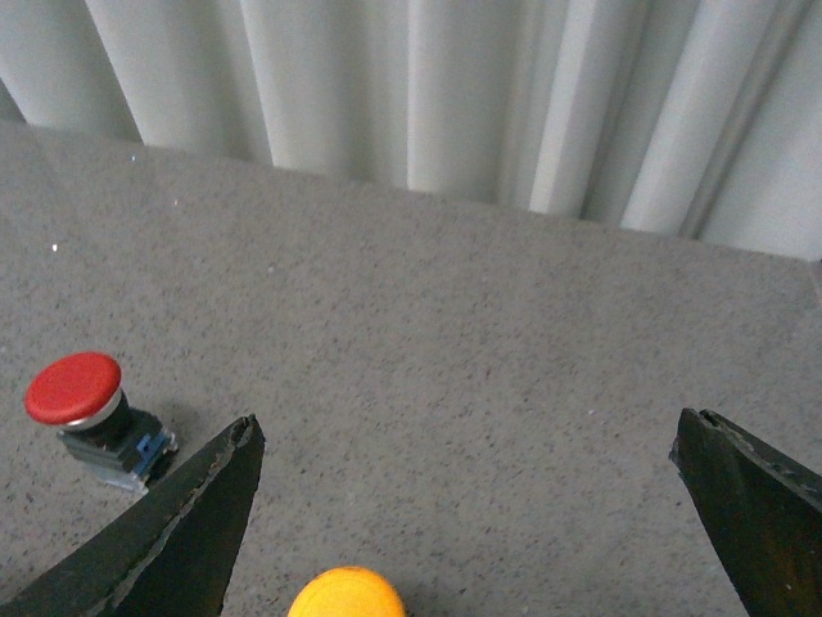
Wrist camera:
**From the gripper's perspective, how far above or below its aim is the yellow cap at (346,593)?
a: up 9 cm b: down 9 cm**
b: down 9 cm

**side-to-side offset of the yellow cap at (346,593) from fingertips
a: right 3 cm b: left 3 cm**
b: left 3 cm

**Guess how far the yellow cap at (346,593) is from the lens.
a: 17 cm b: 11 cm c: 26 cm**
a: 17 cm

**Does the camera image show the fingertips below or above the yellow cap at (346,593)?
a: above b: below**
a: above

